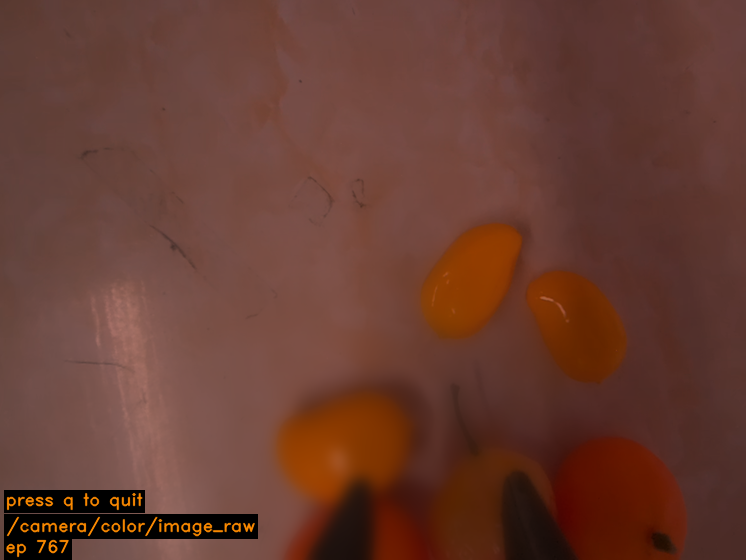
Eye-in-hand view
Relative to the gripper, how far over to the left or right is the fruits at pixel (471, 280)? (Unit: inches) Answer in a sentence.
My estimate is 0.5 inches to the right.
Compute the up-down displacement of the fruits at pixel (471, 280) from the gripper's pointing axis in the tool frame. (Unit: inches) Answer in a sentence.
That's 0.9 inches up, gripper frame.
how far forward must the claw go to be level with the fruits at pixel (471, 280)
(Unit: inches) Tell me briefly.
Approx. 2.0 inches.
